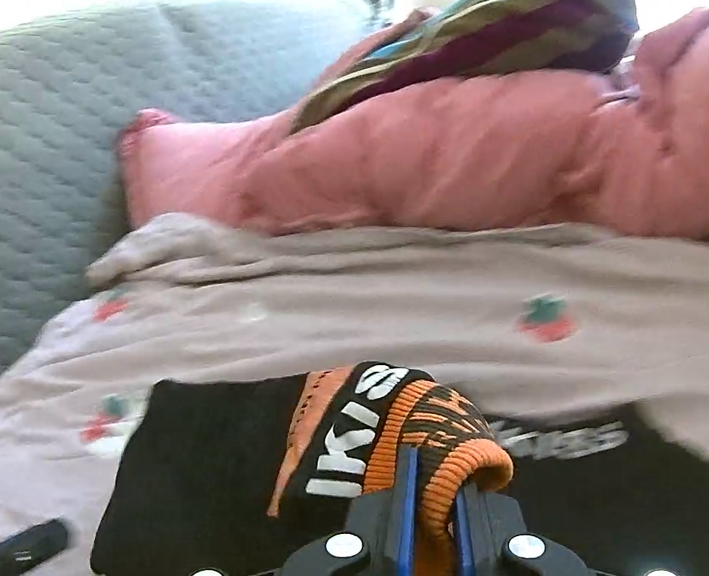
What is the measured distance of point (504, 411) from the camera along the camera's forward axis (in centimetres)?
29.2

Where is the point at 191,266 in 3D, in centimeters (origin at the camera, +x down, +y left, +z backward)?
(-3.5, 23.9, -61.8)

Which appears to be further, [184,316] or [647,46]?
[184,316]

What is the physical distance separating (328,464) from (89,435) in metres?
0.372

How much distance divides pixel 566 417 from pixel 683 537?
4.68 inches

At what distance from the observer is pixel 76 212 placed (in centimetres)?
69.8

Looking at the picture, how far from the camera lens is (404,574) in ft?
0.213

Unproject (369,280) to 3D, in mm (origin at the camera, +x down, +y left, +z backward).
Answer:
(-8, -16, -493)

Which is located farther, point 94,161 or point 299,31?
point 299,31

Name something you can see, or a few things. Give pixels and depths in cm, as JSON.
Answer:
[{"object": "pink quilt", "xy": [582, 156], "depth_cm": 41.2}, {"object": "black sweater", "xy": [654, 511], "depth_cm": 18.6}, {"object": "striped cloth", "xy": [496, 32], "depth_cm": 47.4}]

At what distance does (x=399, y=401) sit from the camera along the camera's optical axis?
132 mm

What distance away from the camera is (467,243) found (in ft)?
1.566

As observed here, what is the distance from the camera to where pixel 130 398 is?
0.408 metres

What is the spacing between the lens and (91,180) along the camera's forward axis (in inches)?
28.42

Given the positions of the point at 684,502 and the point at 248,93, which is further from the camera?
the point at 248,93

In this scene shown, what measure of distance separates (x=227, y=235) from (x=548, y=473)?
544mm

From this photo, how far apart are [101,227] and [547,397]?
0.795m

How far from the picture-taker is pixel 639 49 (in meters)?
0.383
